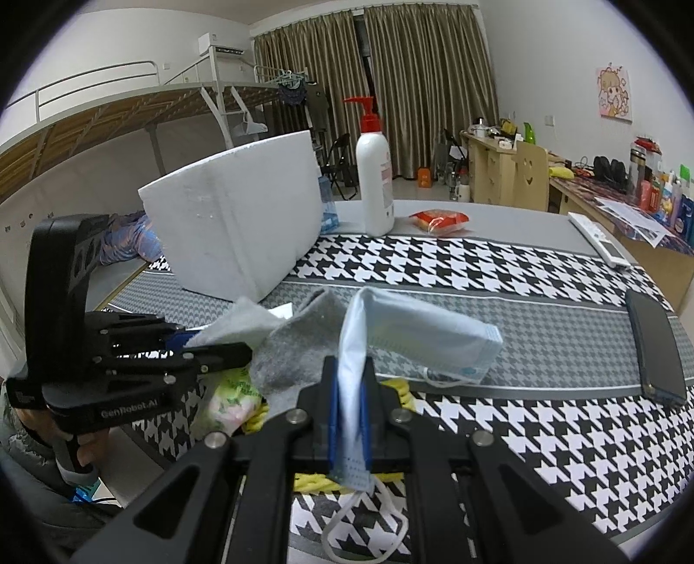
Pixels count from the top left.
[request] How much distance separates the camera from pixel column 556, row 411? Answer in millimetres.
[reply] Approx. 131 mm
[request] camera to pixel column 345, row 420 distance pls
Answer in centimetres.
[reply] Approx. 9.1 cm
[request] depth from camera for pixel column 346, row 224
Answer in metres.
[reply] Approx. 0.419 m
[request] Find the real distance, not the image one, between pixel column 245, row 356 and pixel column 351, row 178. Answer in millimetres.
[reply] Approx. 3392 mm
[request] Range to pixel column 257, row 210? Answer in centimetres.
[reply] Approx. 24.6 cm
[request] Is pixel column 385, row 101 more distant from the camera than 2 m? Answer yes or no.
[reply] Yes
